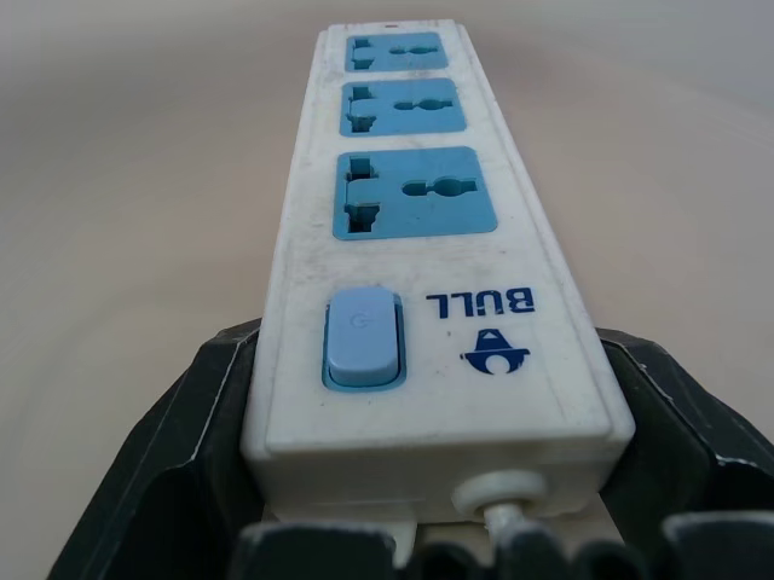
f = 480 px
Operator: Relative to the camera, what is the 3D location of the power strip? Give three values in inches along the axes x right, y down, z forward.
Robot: 0.3, 0.5, 2.8
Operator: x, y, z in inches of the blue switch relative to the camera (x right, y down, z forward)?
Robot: -0.1, 0.3, 2.8
